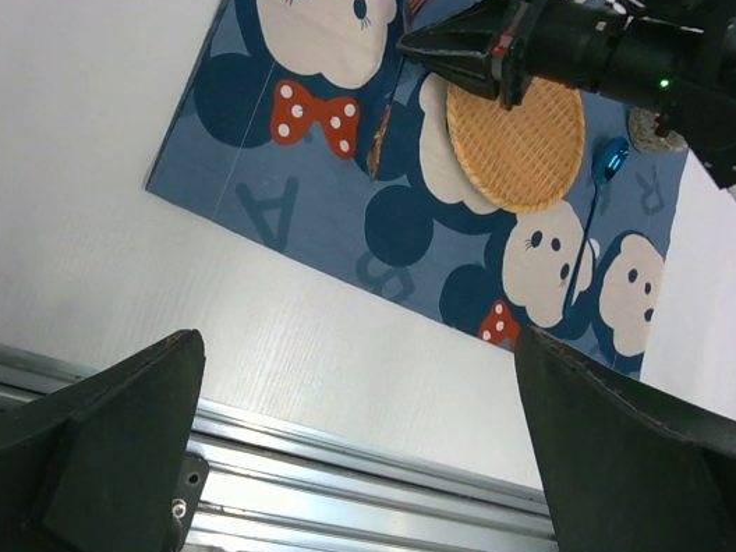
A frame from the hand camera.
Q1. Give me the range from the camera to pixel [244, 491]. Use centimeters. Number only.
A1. 40.6

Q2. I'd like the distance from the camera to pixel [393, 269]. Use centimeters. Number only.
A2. 47.1

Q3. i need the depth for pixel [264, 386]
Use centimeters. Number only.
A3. 41.3

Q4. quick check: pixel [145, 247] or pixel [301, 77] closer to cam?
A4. pixel [145, 247]

